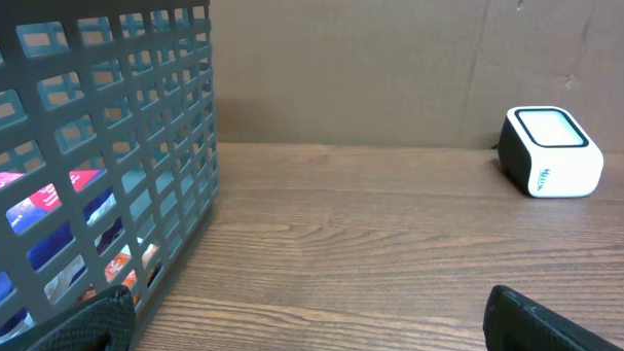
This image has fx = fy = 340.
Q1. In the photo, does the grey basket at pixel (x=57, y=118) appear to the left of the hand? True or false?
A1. true

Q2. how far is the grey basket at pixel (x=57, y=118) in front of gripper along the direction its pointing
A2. 8.2 cm

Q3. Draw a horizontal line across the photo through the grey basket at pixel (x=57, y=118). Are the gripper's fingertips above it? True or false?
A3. false

